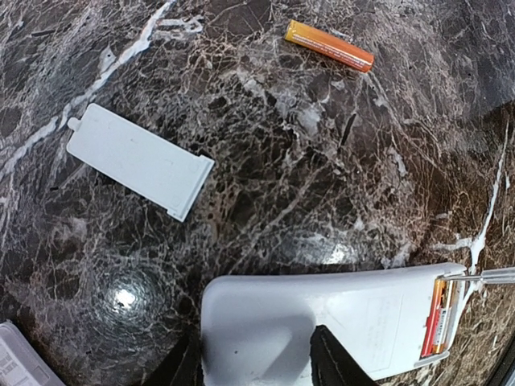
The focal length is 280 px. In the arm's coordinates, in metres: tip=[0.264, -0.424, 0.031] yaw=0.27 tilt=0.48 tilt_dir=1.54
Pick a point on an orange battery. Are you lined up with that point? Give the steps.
Orange battery: at (301, 34)
Where the gripper would land: (257, 340)
Gap right in the image ≈ 0.024 m
Gap up in the image ≈ 0.124 m
Image right, in the arm's axes = (cos(yaw), sin(yaw)) = (cos(0.27), sin(0.27)) = (0.964, 0.267)
Image up, in the arm's axes = (-sin(yaw), cos(yaw)) = (-0.267, 0.964)
Move = gap right × image right + gap up × image up = 0.024 × (0.964, 0.267) + 0.124 × (-0.267, 0.964) = (-0.010, 0.126) m
Target = tip + move = (0.264, -0.424) + (-0.010, 0.126) = (0.254, -0.298) m
Distance to move = √((-0.010)² + 0.126²) = 0.126 m
Lined up (within 0.02 m)? 0.126 ≥ 0.02, so no
